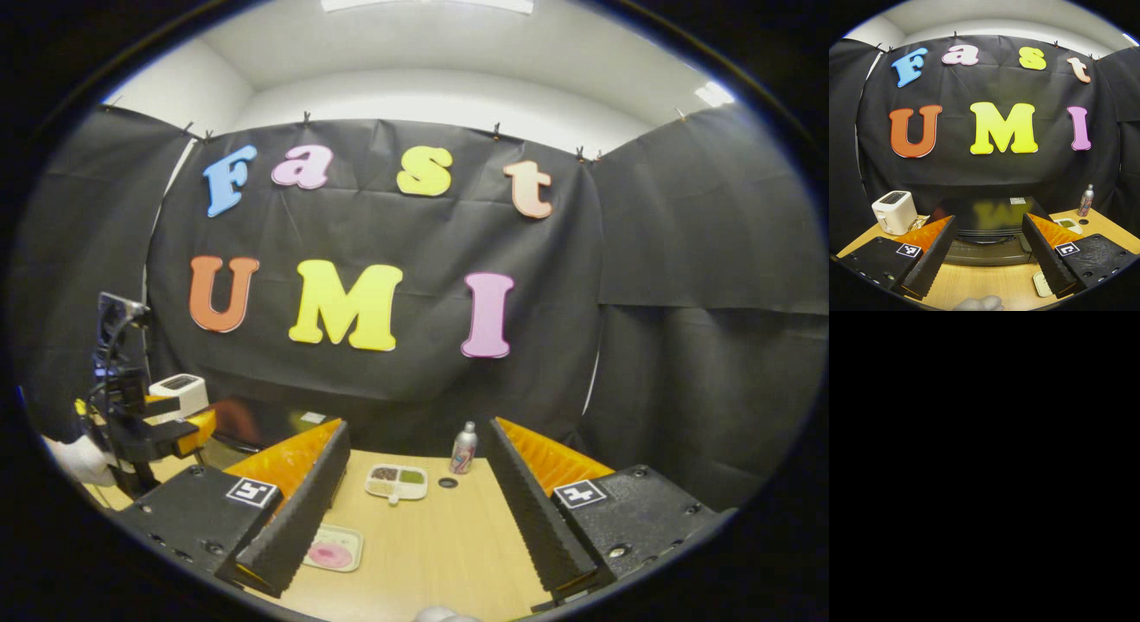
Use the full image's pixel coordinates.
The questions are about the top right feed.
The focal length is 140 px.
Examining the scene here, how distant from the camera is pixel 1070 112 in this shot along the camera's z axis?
63.4cm

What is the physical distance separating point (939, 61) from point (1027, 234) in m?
0.957

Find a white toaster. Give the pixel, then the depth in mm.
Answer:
[894,211], 361 mm

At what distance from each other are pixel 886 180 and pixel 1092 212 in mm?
1079

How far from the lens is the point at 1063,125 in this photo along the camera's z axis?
2.094 feet

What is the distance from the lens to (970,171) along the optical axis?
2.046 ft

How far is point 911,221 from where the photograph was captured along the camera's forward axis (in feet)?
1.536

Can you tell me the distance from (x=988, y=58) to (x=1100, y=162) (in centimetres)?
99.4

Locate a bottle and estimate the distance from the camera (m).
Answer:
(1086, 199), 0.453 m

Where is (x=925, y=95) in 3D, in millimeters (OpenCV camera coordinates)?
(-322, -373, 634)

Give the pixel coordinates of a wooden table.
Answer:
[992,281]

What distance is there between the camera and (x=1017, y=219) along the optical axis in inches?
11.23

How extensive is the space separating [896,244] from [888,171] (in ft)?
2.299

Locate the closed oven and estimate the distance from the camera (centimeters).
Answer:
[989, 231], 24.1 centimeters

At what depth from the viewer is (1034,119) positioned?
656 millimetres

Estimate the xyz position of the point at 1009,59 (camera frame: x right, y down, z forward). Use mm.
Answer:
(143, -657, 633)

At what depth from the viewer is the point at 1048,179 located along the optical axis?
63.5cm

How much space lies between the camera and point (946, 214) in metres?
0.314
